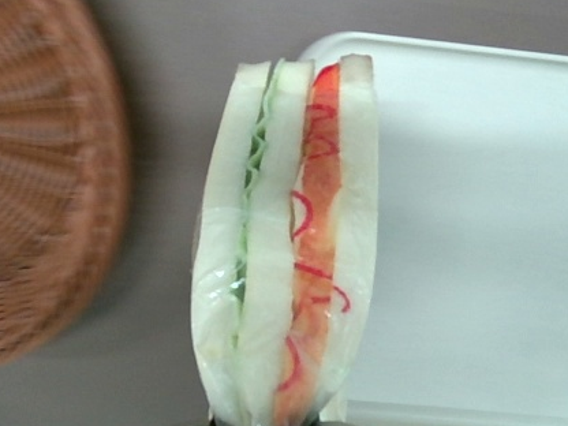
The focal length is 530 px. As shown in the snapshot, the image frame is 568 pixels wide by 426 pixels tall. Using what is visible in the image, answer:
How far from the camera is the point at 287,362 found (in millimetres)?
127

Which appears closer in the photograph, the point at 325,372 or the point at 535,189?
the point at 325,372

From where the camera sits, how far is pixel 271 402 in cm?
12.5

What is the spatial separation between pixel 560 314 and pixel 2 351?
351mm

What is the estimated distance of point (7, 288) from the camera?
1.119 feet

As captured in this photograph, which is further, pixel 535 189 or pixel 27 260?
pixel 27 260

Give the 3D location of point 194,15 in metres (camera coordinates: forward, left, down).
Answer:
(0.301, 0.049, -0.110)

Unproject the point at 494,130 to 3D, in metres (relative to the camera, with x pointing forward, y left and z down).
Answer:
(0.309, -0.126, -0.049)

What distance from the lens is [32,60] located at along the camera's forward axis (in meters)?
0.30

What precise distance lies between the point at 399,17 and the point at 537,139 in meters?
0.11

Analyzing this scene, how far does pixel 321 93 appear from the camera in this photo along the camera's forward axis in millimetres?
164

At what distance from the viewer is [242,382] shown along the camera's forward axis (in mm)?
128

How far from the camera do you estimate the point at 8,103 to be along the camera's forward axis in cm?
31.1

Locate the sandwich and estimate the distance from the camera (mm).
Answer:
[284, 262], 134 mm

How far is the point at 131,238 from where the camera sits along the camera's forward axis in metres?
0.34

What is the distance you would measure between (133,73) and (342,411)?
0.802 feet

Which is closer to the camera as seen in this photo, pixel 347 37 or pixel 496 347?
pixel 347 37

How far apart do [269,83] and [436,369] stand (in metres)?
0.27
